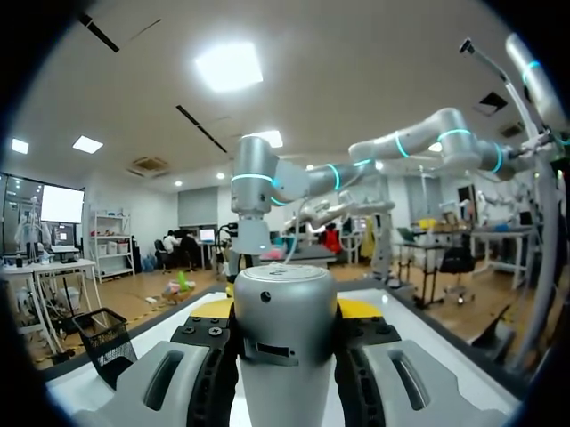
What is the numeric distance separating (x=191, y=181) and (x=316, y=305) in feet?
17.893

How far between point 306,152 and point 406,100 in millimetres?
2365

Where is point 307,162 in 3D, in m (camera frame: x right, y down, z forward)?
(0.419, -1.329, 4.196)

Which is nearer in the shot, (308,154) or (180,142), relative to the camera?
(180,142)

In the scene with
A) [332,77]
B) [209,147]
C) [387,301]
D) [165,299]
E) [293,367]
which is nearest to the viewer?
[293,367]

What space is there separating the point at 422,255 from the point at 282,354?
13.171ft

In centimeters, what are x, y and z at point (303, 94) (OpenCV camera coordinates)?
(17.7, -161.1, 203.6)

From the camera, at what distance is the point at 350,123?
106.42 inches

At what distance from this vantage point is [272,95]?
6.620 feet

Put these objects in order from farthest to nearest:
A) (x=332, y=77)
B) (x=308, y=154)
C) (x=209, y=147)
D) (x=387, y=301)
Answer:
(x=308, y=154)
(x=209, y=147)
(x=332, y=77)
(x=387, y=301)

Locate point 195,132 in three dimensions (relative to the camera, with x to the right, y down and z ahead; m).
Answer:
(-1.539, -1.443, 2.577)

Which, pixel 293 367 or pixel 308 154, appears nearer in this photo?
pixel 293 367

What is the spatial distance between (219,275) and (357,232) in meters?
3.706

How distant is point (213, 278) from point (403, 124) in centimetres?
476.8

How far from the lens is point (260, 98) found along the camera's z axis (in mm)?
2046

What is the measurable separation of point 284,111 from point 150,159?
9.822 ft

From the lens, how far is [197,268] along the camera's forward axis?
469.4cm

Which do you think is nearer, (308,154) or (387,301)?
(387,301)

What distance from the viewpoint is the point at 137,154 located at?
2719 millimetres

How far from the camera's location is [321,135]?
314.4 cm

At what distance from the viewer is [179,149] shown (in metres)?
3.033

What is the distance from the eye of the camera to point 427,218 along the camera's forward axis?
3867 mm

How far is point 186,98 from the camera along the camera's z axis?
1738 mm
